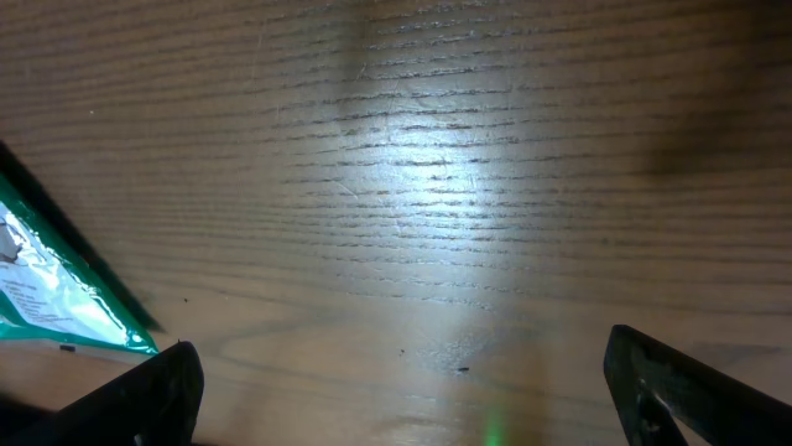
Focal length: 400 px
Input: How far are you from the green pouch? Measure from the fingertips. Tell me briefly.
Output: Around 198 mm, I'd say.
